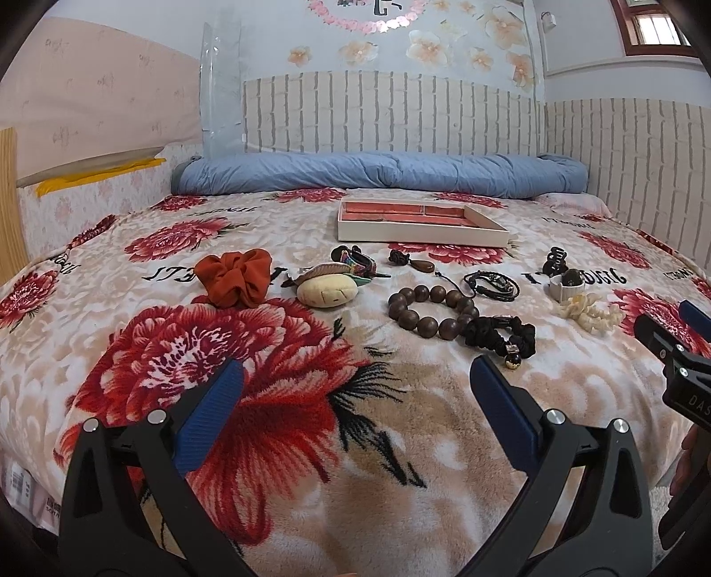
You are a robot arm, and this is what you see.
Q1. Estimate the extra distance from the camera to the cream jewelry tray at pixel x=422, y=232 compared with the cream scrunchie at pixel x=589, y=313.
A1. 24cm.

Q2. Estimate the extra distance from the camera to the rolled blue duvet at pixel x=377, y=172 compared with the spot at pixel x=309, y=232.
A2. 53cm.

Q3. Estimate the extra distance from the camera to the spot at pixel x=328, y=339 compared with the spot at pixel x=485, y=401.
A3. 14cm.

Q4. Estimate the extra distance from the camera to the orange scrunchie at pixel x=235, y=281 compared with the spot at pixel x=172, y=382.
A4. 9cm.

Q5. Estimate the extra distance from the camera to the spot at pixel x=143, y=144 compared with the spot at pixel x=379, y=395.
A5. 59cm.

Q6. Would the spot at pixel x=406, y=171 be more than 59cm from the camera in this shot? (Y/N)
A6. Y.

